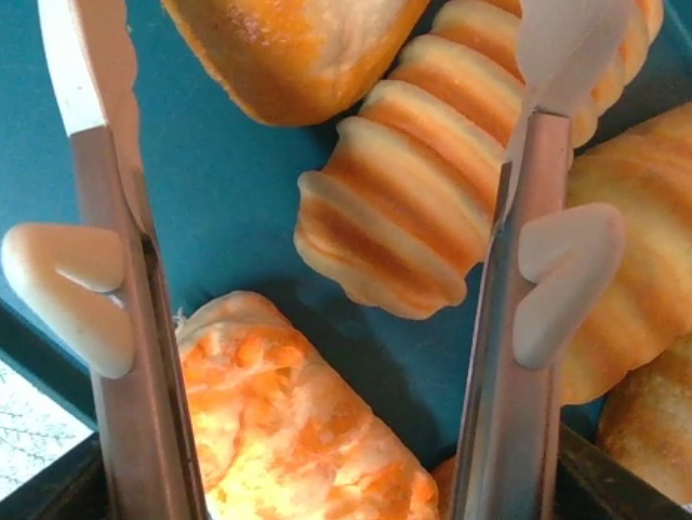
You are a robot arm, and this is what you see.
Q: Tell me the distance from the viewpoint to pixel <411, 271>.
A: 17.4 cm
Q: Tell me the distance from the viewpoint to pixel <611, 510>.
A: 6.3 cm
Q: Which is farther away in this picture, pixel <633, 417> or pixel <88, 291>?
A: Pixel <633, 417>
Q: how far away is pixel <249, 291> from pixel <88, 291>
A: 12.6 cm
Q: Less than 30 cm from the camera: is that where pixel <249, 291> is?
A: Yes
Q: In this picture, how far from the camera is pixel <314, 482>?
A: 16.3 cm
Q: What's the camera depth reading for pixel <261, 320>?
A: 16.3 cm
